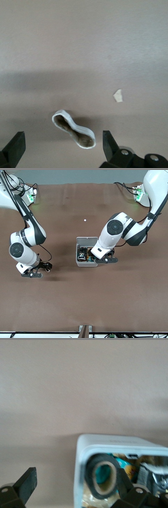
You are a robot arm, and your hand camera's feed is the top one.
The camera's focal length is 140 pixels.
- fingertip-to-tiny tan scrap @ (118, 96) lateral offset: Right: 7.8cm.
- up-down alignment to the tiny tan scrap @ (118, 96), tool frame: Up: 3.9cm.
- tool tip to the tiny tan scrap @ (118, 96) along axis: 3.7cm.
